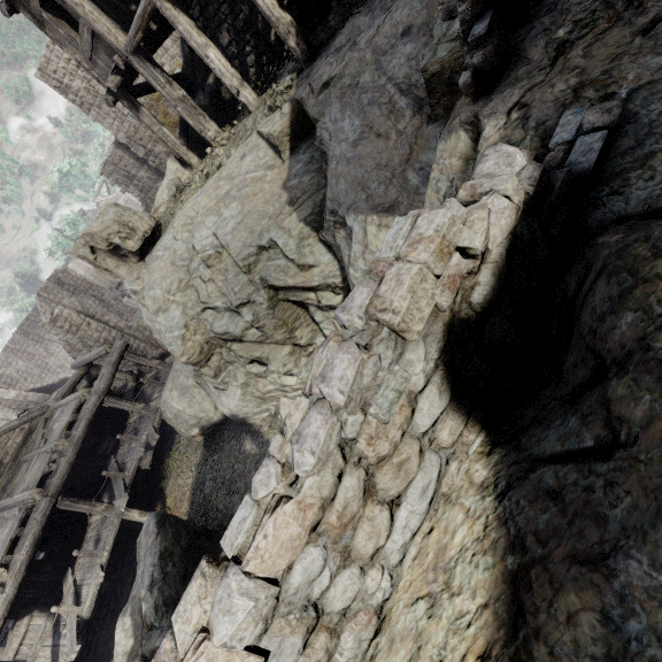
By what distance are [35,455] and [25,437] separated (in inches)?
60.2

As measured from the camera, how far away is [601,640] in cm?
99

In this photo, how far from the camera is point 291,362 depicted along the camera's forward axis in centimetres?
993

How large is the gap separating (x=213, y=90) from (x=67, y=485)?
15.9 metres

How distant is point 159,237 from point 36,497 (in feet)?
31.4

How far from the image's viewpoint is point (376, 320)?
117 centimetres

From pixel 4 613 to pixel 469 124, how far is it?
16230 millimetres

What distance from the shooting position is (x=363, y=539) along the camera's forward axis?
1263 mm

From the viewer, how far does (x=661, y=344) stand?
115 cm

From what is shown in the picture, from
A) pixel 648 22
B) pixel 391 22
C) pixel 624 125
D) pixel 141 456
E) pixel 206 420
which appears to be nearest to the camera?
pixel 624 125

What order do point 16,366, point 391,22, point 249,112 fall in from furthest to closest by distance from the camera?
point 16,366, point 249,112, point 391,22

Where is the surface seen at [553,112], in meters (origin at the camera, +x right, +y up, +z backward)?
(1.25, 1.23, -2.07)

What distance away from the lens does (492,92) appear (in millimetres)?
2679

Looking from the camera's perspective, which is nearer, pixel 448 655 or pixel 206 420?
pixel 448 655

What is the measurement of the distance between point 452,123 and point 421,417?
2753 millimetres

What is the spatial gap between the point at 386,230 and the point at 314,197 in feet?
10.8

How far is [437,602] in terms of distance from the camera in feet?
4.22

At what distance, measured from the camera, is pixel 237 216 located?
8780 millimetres

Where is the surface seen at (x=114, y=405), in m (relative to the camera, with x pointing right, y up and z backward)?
(-9.16, -3.15, -15.67)

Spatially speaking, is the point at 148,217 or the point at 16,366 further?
the point at 16,366

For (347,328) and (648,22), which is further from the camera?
(648,22)

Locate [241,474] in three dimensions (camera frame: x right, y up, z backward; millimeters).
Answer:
(-2979, -4813, -12303)

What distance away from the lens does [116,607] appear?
13870mm
